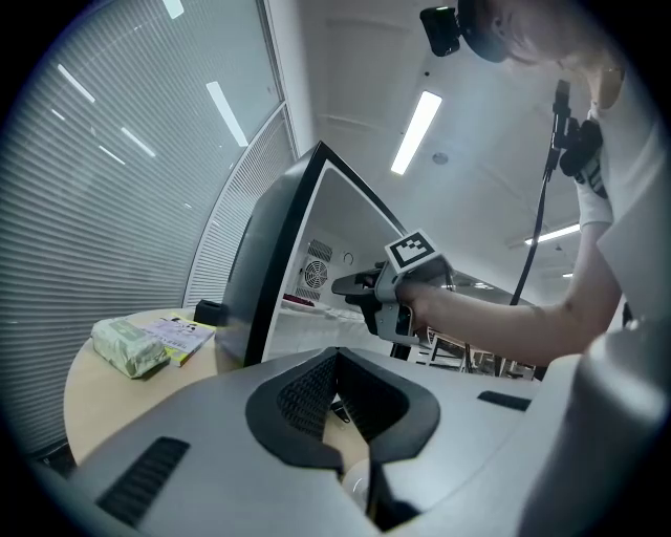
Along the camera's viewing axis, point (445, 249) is three hundred six centimetres out.
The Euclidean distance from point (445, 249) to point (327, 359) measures three hundred eighty-five centimetres.
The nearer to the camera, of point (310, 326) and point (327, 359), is point (327, 359).
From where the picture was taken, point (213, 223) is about eighty-two centimetres away.
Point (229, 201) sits ninety centimetres from the camera.
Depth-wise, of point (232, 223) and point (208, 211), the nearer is point (208, 211).
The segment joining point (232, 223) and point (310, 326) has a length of ninety-eight centimetres.
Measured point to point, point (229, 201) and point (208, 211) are eighteen centimetres apart.
